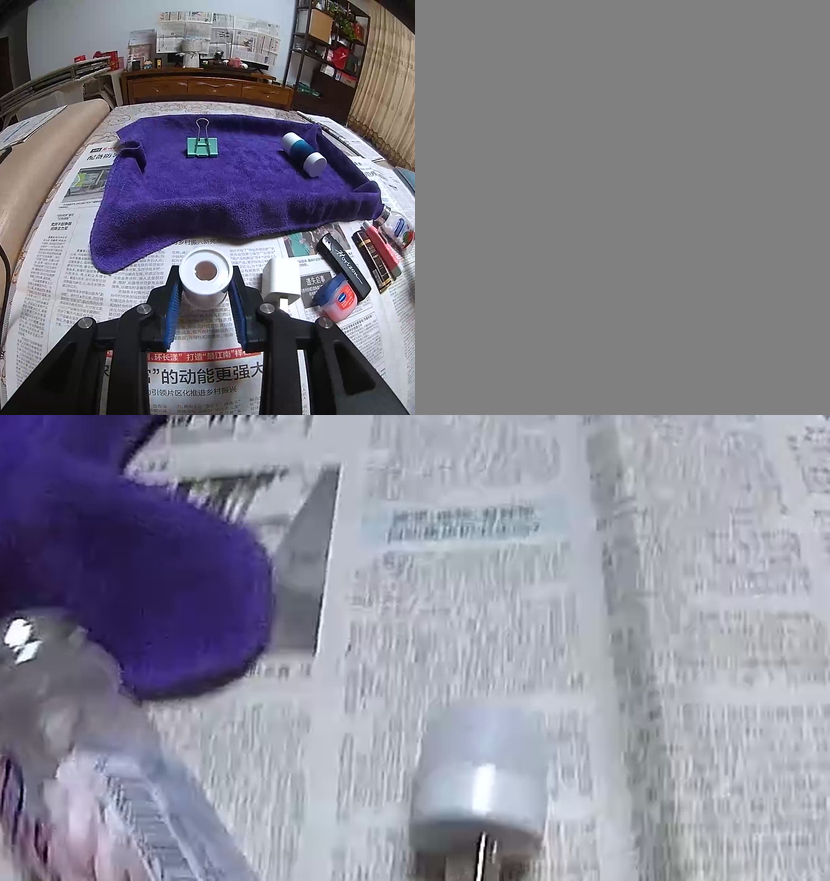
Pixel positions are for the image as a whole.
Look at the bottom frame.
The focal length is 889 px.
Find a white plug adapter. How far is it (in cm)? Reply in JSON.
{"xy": [476, 787], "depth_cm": 14.2}
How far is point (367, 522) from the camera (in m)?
0.208
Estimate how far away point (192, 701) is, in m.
0.181
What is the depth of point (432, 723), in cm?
15.8
